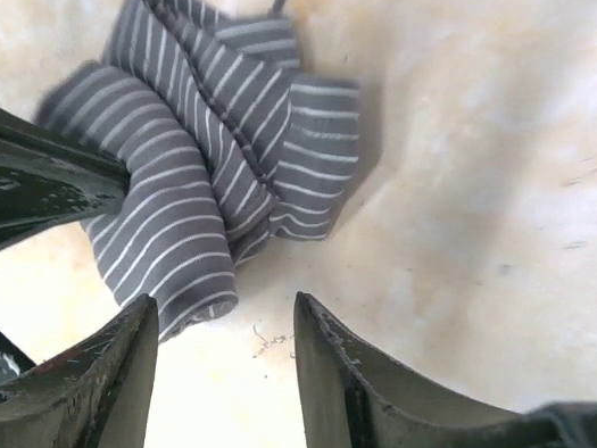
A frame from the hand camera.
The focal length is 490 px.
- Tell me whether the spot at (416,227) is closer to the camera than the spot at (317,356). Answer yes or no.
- no
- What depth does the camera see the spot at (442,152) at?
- 6.1 inches
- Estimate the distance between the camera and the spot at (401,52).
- 6.2 inches
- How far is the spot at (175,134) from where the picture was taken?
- 6.4 inches
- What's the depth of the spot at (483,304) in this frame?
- 6.1 inches
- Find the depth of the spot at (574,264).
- 5.7 inches
